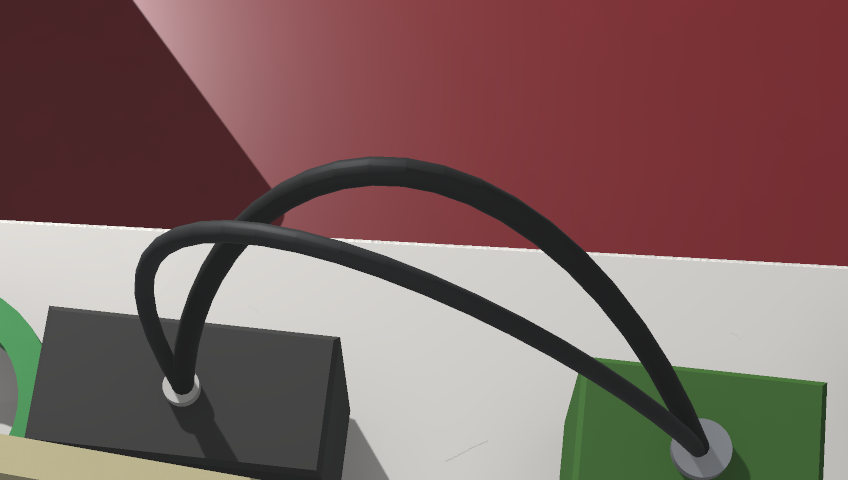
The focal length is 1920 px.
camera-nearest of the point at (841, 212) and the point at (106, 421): The point at (106, 421)
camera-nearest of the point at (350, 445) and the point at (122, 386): The point at (122, 386)
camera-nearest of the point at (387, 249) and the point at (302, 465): The point at (302, 465)
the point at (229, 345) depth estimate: 0.679 m
